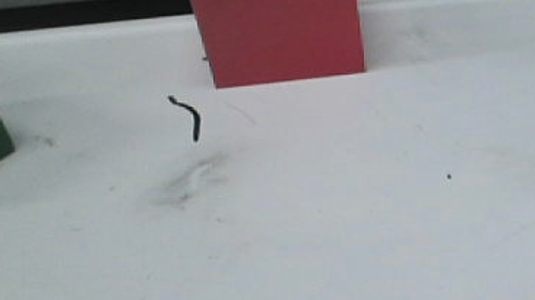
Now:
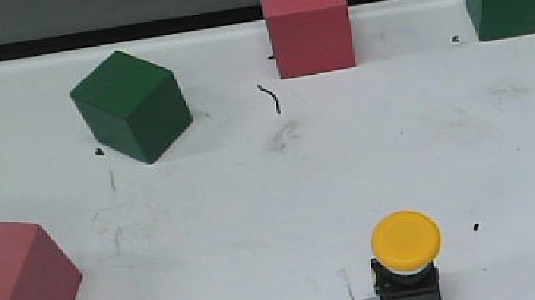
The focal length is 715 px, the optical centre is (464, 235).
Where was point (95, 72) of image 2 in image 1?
out of view
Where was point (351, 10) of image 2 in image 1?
[366, 1]
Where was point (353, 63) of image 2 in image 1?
[360, 67]
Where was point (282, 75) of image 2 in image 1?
[220, 82]
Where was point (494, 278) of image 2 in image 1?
out of view
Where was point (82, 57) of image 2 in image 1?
out of view
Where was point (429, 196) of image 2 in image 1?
out of view
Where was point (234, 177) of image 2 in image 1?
[51, 256]
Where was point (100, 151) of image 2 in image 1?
out of view
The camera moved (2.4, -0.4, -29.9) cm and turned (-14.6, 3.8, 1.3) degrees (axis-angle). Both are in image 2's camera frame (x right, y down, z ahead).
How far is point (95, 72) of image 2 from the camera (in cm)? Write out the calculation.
In image 1: out of view, so can't triangulate
Estimated depth ≈ 48.0 cm
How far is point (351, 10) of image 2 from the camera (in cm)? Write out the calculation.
In image 1: (366, 1)
Lens distortion: small
With the camera's turn undone = (366, 1) rotated by (14.6, -3.8, -1.3) degrees = (292, -226)
Parallax in y = -226 - 10 = -236 px
Pixels from centre = -226 - 235 = -461 px
Depth = (focal length * move down - pixels from centre * move ahead) / parallax = (715 * (-0.4) - (-461) * (-29.9)) / (-236) = (-286 - 13783.9) / (-236) = -14069.9 / (-236) = 59.6 cm
